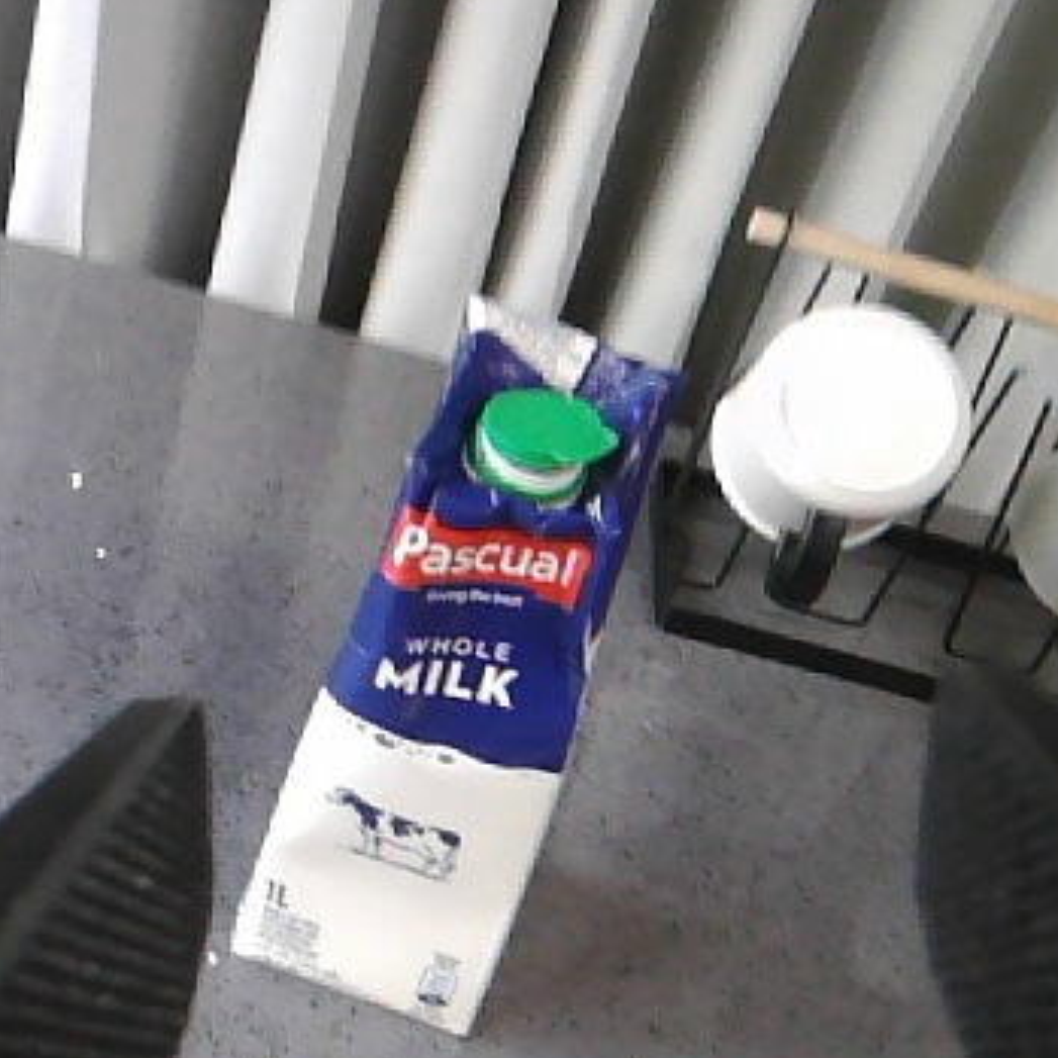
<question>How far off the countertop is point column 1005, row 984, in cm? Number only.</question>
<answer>30.6</answer>
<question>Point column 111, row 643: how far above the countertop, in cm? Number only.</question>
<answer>0.0</answer>
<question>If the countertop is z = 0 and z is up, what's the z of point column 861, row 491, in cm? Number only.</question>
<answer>11.1</answer>
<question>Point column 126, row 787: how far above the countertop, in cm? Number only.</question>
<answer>30.4</answer>
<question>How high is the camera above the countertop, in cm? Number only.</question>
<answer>37.7</answer>
